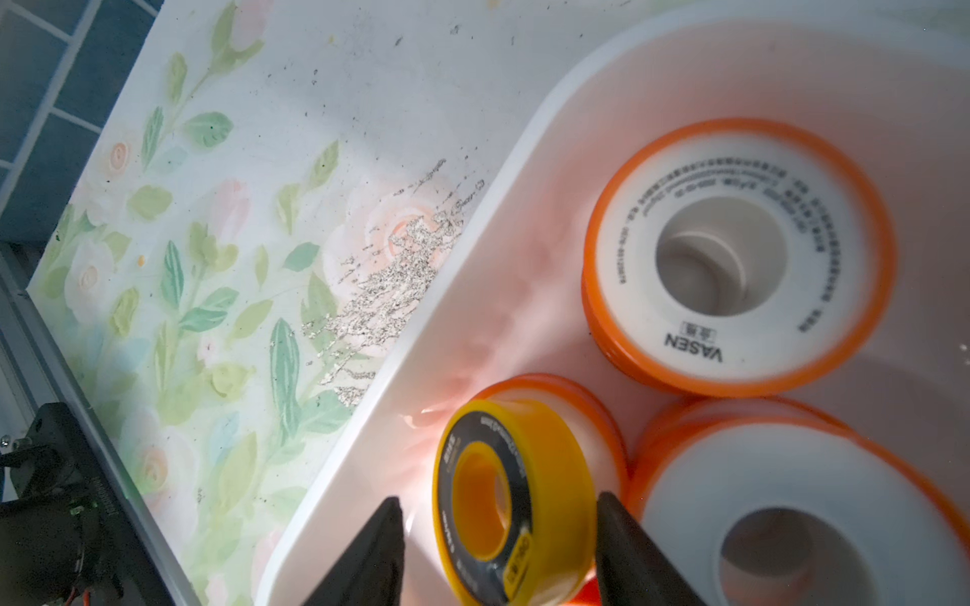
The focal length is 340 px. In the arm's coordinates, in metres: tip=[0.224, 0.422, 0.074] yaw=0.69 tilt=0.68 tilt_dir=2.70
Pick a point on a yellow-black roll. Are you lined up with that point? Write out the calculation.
Yellow-black roll: pixel (514, 493)
Going straight down, the gripper lands at: (491, 508)
Offset right in the picture ≈ 0.010 m
Offset up in the picture ≈ 0.009 m
Picture right, in the arm's axes = (cos(yaw), sin(yaw)) = (cos(0.69), sin(0.69)) = (0.771, 0.637)
Picture up, in the arm's axes = (-sin(yaw), cos(yaw)) = (-0.637, 0.771)
Move = offset right × picture right + offset up × picture up = 0.010 × (0.771, 0.637) + 0.009 × (-0.637, 0.771) = (0.002, 0.013) m
Target = tip + move = (0.224, 0.422) + (0.002, 0.013) = (0.226, 0.435) m
Distance to move = √(0.002² + 0.013²) = 0.013 m
Lined up (within 0.02 m)? 0.013 < 0.02, so yes
